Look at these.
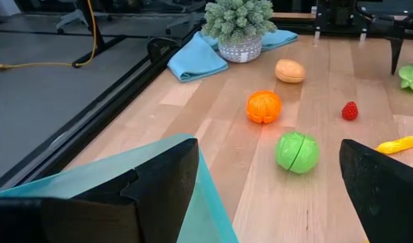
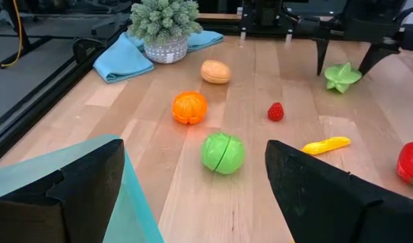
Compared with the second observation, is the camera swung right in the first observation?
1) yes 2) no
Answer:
2) no
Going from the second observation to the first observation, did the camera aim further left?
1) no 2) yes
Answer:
2) yes
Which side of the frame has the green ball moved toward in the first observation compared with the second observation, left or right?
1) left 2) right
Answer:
2) right
